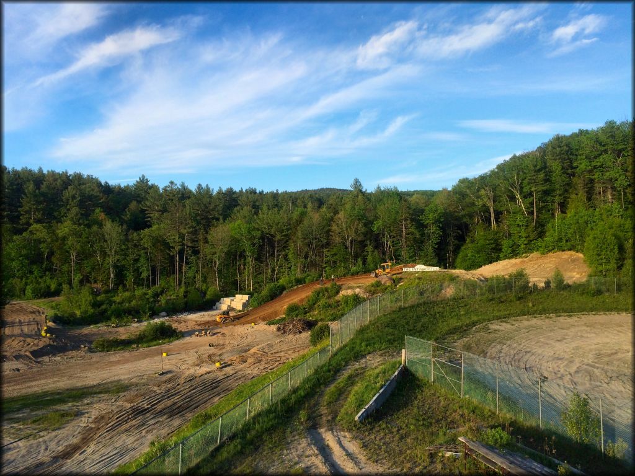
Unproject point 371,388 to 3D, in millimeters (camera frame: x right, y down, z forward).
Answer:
(2204, 6180, 15781)

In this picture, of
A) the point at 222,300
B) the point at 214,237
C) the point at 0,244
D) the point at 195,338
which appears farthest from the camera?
the point at 214,237

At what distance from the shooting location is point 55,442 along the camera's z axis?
1638 centimetres

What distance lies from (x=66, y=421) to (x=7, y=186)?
74462mm

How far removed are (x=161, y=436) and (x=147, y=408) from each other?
3.78 m

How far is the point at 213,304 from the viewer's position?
202ft

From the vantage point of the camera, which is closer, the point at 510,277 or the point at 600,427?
the point at 600,427

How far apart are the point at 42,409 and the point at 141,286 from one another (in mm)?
53816

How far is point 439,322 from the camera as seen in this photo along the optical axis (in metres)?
27.5

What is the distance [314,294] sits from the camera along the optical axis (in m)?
44.6

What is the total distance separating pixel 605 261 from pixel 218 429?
45.1 meters

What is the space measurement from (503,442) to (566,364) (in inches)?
484

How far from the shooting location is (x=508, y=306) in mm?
31719

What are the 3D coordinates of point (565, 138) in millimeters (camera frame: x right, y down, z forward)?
(43060, -17299, 66750)

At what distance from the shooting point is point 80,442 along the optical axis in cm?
1639

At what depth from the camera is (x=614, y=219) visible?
4550 cm

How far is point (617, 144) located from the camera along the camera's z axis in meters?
54.7

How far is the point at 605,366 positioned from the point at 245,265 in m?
62.2

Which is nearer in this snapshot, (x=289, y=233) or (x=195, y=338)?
(x=195, y=338)

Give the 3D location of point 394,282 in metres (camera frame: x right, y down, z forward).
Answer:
(8.58, 4.96, 43.00)

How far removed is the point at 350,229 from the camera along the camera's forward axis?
230 ft

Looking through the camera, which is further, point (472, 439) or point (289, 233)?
point (289, 233)

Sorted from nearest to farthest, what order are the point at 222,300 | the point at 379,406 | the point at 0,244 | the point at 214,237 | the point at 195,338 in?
the point at 379,406, the point at 0,244, the point at 195,338, the point at 222,300, the point at 214,237
